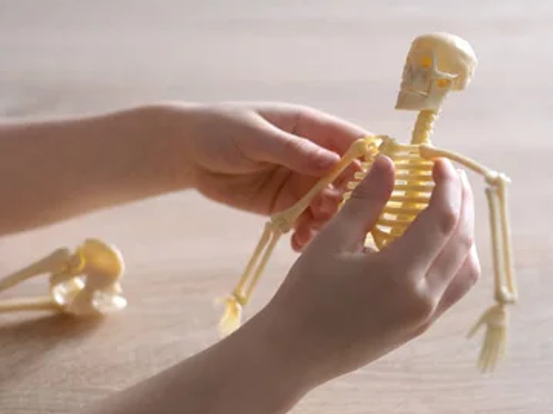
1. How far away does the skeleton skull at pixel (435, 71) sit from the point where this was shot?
96.1 centimeters.
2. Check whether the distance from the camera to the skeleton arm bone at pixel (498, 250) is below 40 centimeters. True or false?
False.
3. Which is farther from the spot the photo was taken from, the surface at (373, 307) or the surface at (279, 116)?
The surface at (279, 116).
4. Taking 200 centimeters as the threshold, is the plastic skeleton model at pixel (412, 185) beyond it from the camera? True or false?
False.
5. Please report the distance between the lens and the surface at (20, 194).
112.0 centimeters.
